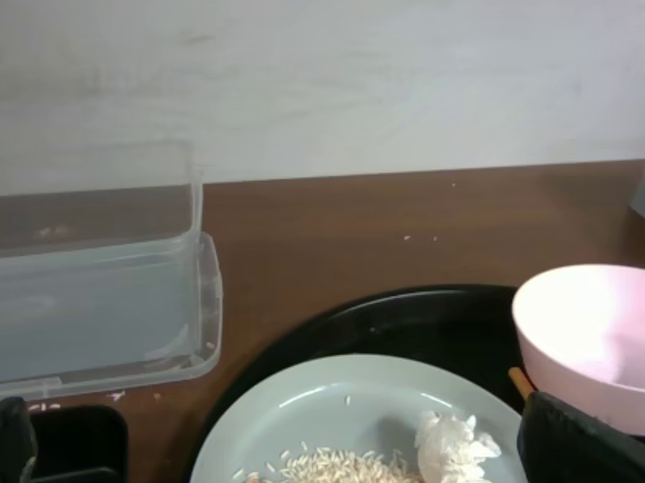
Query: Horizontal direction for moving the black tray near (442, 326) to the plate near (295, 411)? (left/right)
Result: Left.
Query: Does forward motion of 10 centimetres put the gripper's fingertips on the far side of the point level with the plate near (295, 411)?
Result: No.
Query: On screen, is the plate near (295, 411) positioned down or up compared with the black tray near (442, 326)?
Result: Down.
